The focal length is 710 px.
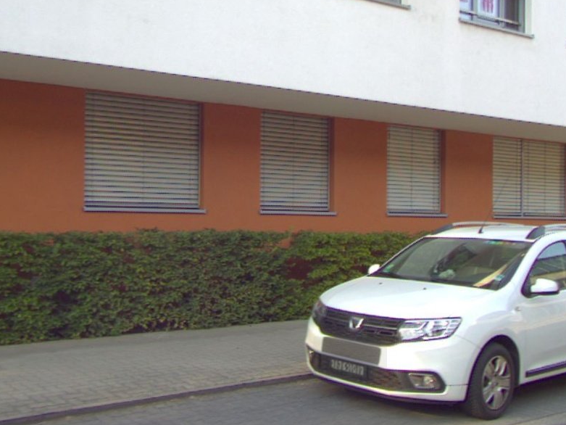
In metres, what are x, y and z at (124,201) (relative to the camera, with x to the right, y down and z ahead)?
(-2.24, -0.15, 9.81)

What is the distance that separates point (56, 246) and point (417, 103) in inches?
233

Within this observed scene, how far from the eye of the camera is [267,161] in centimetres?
1150

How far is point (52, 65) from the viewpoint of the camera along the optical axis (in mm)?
7981

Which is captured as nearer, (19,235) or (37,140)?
(19,235)

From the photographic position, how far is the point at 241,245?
10290 millimetres

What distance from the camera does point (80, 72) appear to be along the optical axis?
27.6 feet

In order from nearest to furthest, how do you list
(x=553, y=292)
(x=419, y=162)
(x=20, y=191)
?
(x=553, y=292) < (x=20, y=191) < (x=419, y=162)

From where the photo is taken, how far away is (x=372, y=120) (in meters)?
12.8

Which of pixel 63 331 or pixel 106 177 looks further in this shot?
pixel 106 177

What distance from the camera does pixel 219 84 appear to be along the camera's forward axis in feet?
30.8

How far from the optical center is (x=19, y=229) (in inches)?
343

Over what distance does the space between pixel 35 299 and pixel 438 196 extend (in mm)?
8298

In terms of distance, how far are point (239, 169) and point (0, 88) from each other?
3.84m

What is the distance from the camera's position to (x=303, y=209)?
463 inches

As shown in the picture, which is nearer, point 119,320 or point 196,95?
point 119,320

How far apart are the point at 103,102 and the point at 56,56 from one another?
2.16m

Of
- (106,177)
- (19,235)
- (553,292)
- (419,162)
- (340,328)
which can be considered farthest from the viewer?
(419,162)

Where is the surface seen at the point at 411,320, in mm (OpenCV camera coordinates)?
(1007, 838, 5958)

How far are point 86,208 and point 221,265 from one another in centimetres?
200

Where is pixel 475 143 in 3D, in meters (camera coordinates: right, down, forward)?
(3.69, -1.29, 14.69)

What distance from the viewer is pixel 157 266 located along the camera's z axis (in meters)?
9.22

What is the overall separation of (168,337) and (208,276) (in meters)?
1.96
